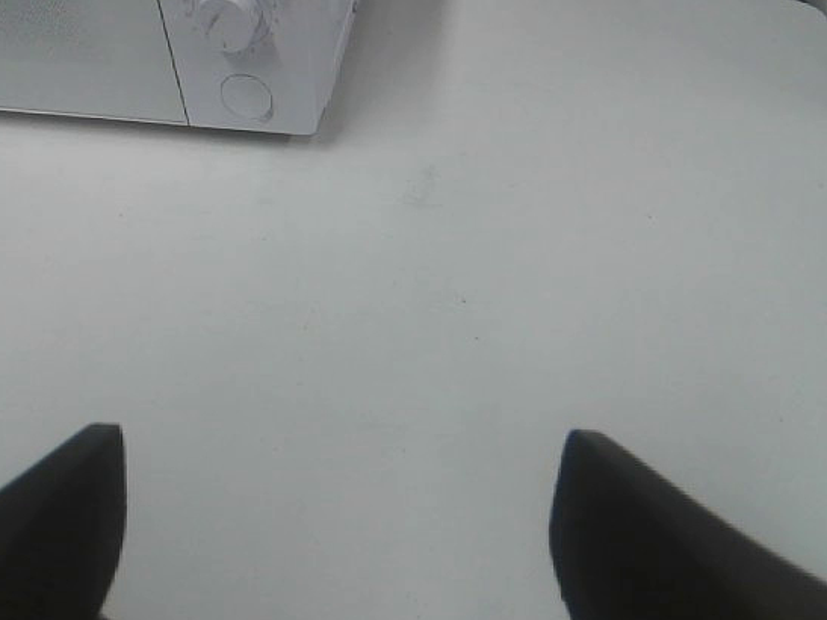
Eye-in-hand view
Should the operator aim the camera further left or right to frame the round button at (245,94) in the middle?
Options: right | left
left
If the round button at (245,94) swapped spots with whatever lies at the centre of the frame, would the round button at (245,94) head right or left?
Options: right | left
right
